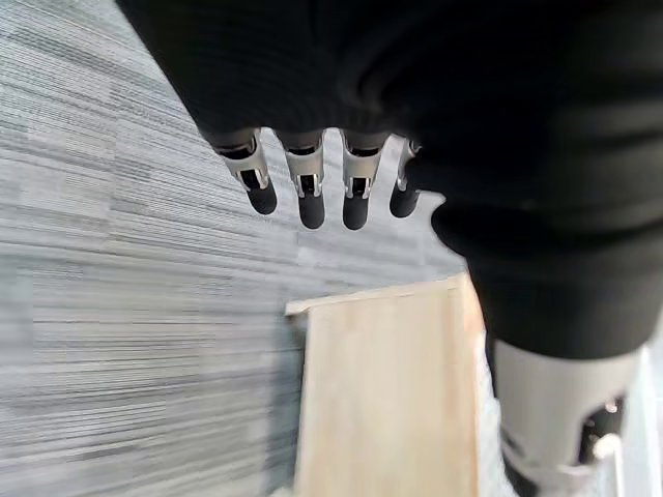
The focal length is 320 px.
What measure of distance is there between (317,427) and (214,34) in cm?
60.2

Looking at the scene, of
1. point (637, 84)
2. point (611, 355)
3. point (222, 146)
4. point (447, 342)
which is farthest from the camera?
point (447, 342)

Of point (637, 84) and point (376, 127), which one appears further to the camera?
point (376, 127)

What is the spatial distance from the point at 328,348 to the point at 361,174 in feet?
1.522

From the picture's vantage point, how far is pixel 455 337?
407 mm

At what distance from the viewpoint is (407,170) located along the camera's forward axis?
2.65 inches

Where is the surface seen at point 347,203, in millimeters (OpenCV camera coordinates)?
(5, -35, 174)

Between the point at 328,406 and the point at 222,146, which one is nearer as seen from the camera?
the point at 222,146

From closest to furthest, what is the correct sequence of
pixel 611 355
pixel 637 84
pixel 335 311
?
pixel 637 84 → pixel 611 355 → pixel 335 311

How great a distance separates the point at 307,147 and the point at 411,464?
0.447 metres

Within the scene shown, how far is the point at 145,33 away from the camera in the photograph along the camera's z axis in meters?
0.061

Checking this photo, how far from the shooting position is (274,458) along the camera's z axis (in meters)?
0.579

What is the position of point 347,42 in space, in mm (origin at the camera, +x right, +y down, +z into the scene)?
(1, -36, 53)

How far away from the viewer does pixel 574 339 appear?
61mm

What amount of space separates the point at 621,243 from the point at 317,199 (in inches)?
5.27

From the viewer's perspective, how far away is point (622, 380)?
0.063m

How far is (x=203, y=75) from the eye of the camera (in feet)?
0.219

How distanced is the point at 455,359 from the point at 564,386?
0.363 meters

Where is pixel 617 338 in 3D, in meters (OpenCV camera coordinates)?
(0.050, 0.013, 0.059)

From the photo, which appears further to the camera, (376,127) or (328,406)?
(328,406)

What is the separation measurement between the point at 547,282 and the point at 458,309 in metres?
0.371

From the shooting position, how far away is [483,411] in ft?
1.234

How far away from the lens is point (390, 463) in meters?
0.455
